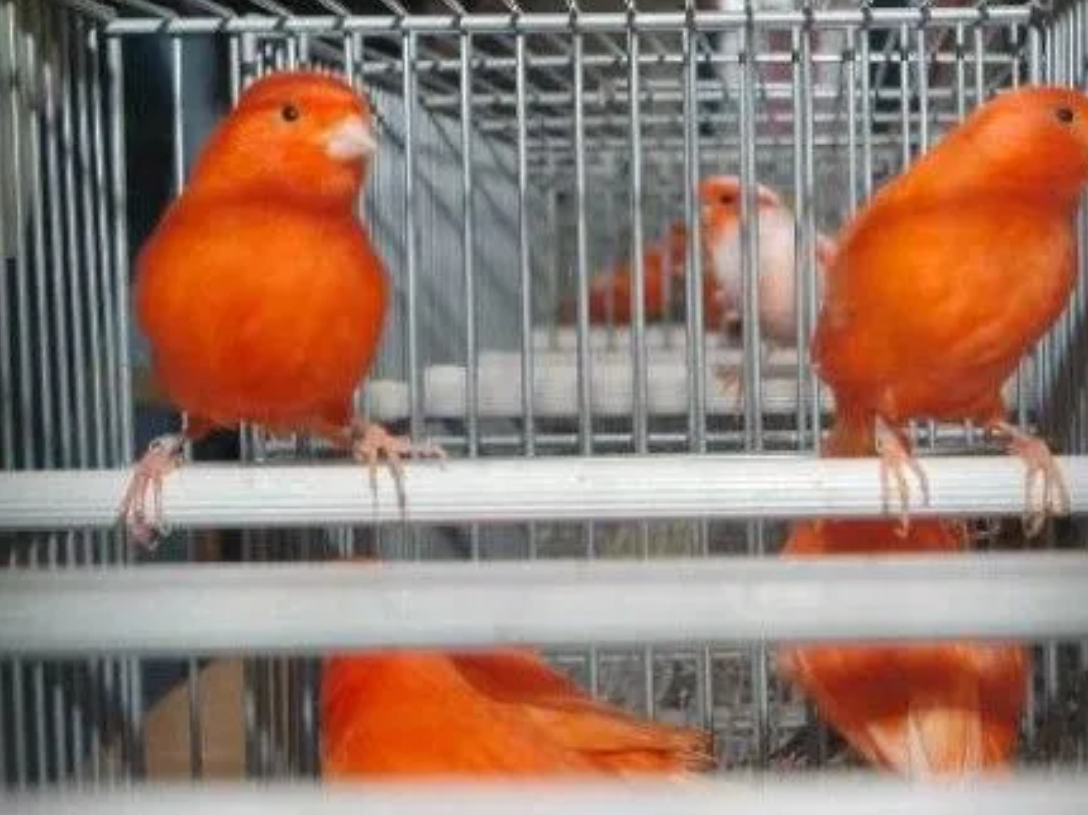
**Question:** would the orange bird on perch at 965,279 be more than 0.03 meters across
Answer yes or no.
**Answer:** Yes

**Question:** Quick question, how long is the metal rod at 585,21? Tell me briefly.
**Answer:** Roughly 0.23 meters at its longest.

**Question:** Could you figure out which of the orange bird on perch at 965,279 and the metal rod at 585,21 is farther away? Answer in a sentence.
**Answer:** The metal rod is the farther one.

